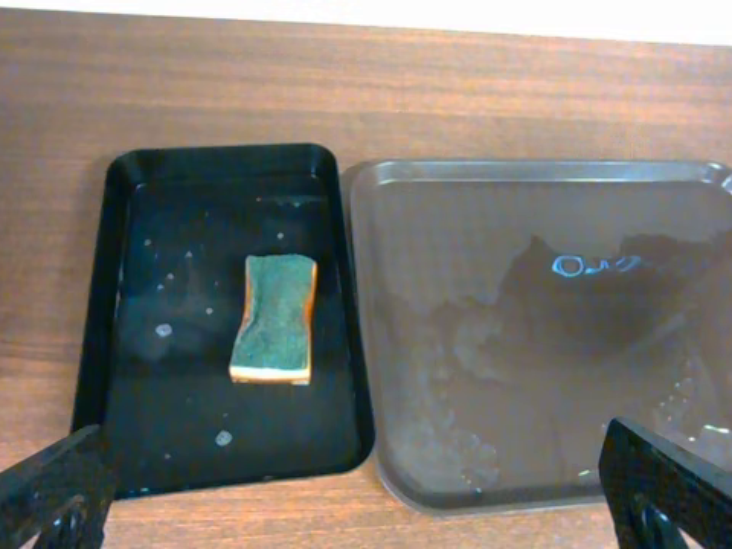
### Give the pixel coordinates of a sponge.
<276, 319>

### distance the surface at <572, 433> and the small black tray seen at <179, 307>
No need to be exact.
About 310 millimeters

